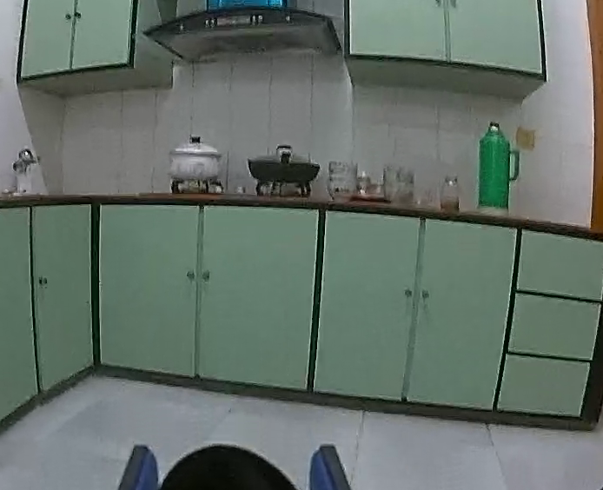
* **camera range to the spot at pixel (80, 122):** 8.7 ft
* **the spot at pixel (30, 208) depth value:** 5.5 ft
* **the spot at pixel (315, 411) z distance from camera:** 6.4 ft
